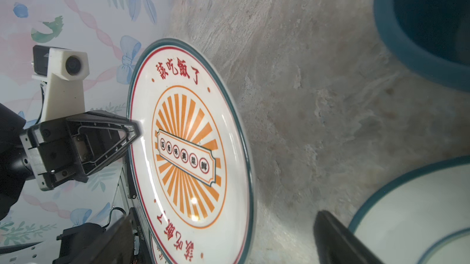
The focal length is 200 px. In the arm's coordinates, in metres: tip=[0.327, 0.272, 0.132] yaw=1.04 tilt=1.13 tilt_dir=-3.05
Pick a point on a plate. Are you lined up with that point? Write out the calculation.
Plate: at (190, 153)
Where the gripper would land, going straight down: (254, 224)
Error right in the image ≈ -0.056 m
Error up in the image ≈ 0.042 m
Image right, in the arm's axes = (cos(yaw), sin(yaw)) = (cos(1.04), sin(1.04)) = (0.506, 0.862)
Image up, in the arm's axes = (-sin(yaw), cos(yaw)) = (-0.862, 0.506)
Move = error right · image right + error up · image up = -0.056 · (0.506, 0.862) + 0.042 · (-0.862, 0.506) = (-0.065, -0.027) m
New position = tip + move = (0.327, 0.272) + (-0.065, -0.027) = (0.262, 0.245) m
Length of the move = √((-0.065)² + (-0.027)²) = 0.070 m
Lined up (within 0.02 m)? 0.070 ≥ 0.02, so no
